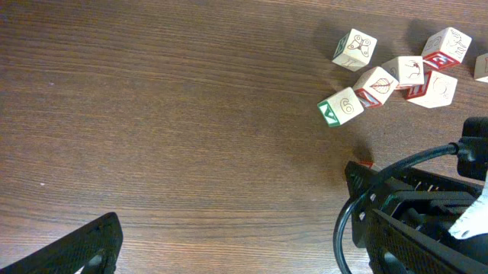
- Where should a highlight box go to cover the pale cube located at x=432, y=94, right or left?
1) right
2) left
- 1) right
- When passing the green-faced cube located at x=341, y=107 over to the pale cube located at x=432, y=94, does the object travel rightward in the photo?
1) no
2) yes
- 2) yes
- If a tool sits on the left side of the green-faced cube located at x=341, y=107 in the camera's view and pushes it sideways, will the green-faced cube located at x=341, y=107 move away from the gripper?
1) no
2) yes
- 2) yes
